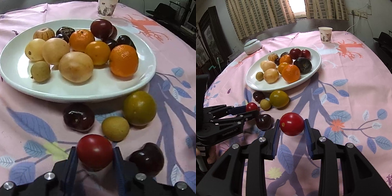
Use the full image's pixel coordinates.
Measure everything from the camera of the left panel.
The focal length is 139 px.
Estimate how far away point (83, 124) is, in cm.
13.2
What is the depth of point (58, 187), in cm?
7.3
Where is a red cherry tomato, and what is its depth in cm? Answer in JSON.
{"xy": [94, 151], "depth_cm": 10.8}
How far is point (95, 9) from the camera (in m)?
0.447
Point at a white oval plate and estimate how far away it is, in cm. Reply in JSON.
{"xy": [146, 69], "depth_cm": 19.0}
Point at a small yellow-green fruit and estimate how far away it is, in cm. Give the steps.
Location: (115, 129)
Endpoints: (106, 118), (125, 137)
Span in the image = sqrt((125 - 106)^2 + (137 - 118)^2) = 27 px
Physical span ≈ 2.8 cm
Distance from the camera = focal length * physical span / span in the image = 139 * 2.8 / 27 = 14.4 cm
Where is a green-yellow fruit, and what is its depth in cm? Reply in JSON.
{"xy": [139, 108], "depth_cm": 13.5}
